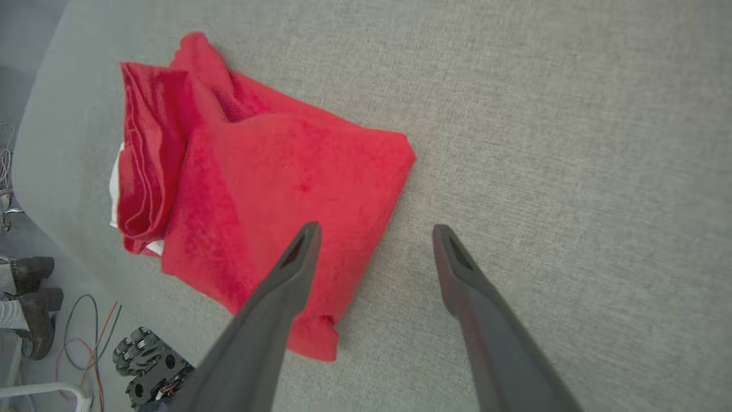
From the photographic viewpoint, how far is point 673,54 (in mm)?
135

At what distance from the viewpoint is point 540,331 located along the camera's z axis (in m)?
0.142

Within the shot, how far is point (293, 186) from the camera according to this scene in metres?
0.165

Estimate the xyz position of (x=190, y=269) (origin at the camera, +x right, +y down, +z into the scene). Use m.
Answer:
(-0.113, 0.042, 0.182)

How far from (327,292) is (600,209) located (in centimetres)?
14.7

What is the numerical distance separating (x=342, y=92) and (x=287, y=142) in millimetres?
56

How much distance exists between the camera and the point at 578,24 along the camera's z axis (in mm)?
151

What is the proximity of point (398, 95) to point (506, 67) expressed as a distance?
63 mm

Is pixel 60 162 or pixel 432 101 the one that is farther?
pixel 60 162

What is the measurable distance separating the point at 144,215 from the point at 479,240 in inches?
8.26

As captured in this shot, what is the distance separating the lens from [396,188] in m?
0.154

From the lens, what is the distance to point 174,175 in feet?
0.590

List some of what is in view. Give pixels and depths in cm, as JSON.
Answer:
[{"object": "garment", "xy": [274, 189], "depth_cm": 16.8}]

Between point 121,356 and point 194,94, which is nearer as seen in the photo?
point 194,94

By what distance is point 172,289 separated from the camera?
24.2 centimetres

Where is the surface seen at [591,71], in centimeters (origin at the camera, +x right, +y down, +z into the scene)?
(12.1, -7.1, 14.6)

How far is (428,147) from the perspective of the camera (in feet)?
0.552

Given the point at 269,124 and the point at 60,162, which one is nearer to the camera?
the point at 269,124
